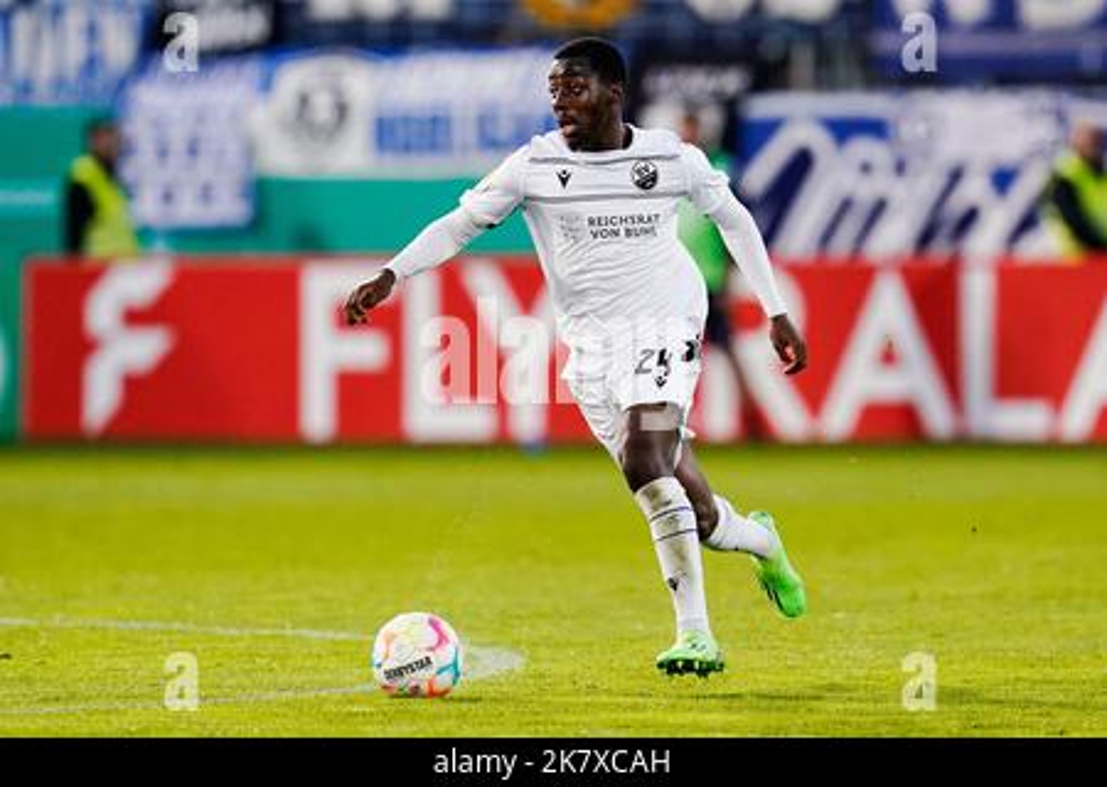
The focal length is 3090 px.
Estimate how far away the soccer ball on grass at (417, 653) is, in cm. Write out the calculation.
Edge pixels: (370, 653), (464, 653)
Real size: about 31.1 cm
Size in the image = 464 - 370 = 94 px
Depth = focal length * real size / size in the image = 3090 * 31.1 / 94 = 1022.3 cm
